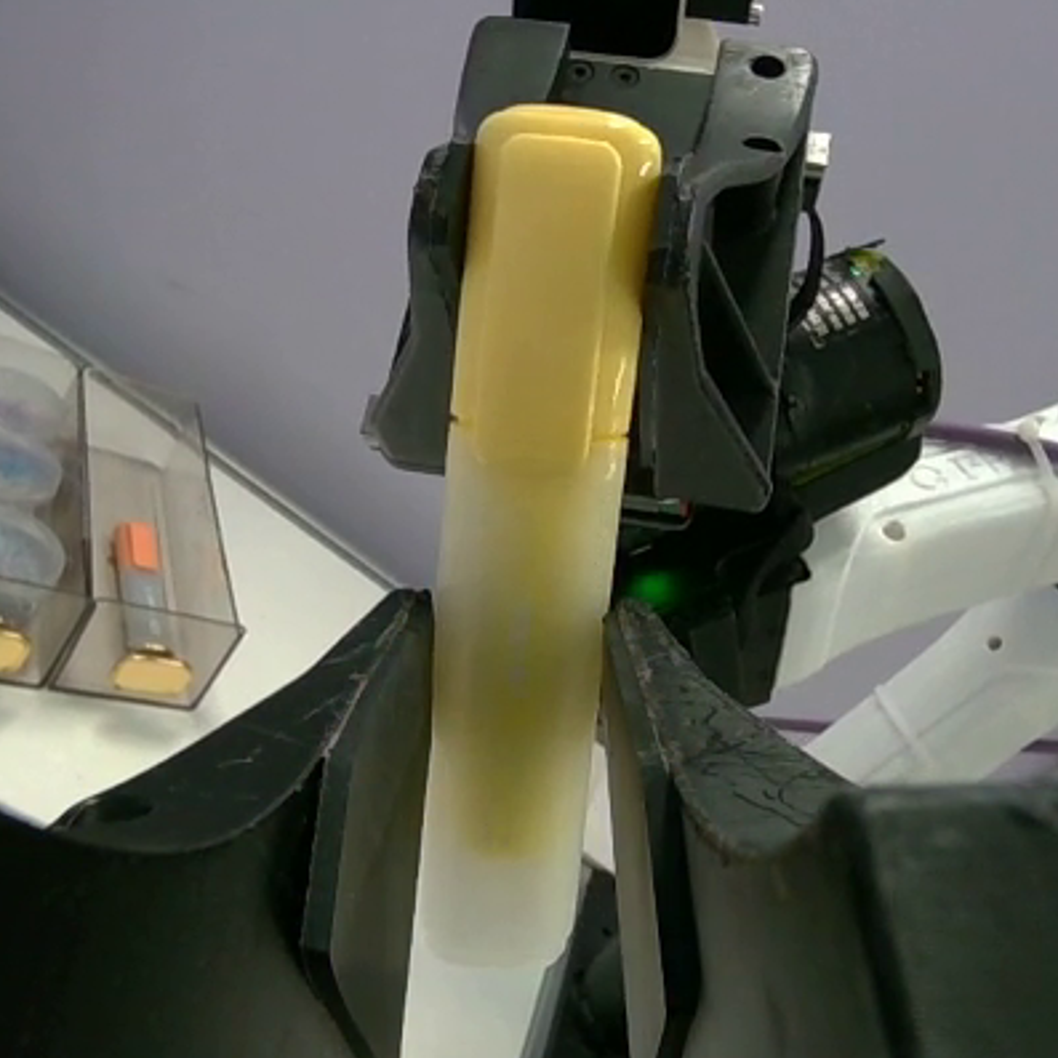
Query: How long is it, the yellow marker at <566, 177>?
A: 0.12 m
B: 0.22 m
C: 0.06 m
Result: A: 0.12 m
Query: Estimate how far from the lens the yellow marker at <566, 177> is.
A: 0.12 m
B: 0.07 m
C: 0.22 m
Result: A: 0.12 m
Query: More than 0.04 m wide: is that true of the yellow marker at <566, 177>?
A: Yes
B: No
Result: B: No
